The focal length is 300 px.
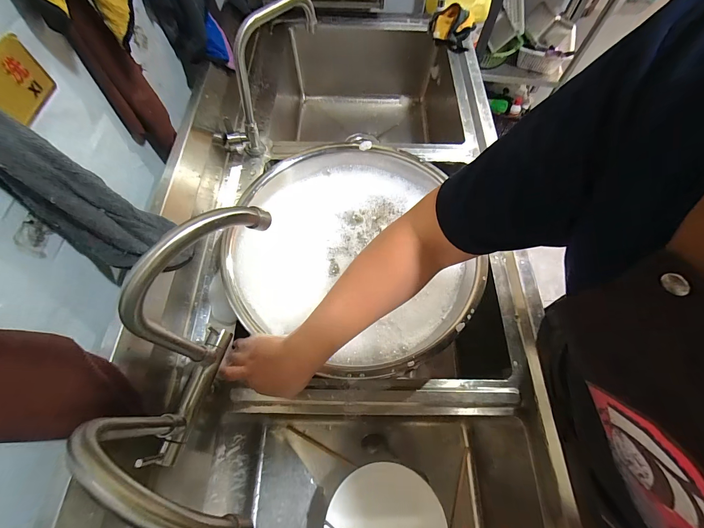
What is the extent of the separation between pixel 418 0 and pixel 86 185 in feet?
3.35

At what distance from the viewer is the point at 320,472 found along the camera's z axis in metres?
0.60

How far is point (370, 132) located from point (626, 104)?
88.7 cm

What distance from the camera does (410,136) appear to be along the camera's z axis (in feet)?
3.34

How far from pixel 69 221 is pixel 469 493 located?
2.546 ft

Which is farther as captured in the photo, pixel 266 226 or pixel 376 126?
pixel 376 126

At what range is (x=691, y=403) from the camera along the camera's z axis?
178 mm

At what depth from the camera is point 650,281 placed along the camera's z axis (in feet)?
0.63

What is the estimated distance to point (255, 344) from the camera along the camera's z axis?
1.378ft

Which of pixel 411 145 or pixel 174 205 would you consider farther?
pixel 174 205

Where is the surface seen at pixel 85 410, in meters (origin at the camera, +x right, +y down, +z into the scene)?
(-0.273, 0.150, 0.312)

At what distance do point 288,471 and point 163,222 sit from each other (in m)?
0.52

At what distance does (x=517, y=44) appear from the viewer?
1.16 meters

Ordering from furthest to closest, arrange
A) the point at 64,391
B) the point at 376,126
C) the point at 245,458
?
the point at 376,126 → the point at 245,458 → the point at 64,391

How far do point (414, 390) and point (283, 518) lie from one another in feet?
1.23

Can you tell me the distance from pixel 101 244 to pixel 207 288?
17.9 centimetres

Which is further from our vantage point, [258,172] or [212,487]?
[258,172]

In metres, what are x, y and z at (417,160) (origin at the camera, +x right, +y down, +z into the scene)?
(0.126, -0.198, 0.584)

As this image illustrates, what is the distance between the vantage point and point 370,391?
1.525ft

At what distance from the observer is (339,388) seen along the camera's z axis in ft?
1.53

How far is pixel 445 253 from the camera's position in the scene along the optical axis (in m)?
0.34

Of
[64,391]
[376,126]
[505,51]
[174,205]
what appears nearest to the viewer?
[64,391]

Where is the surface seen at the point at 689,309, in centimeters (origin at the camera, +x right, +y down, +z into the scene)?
(19.6, 2.7, 17.7)
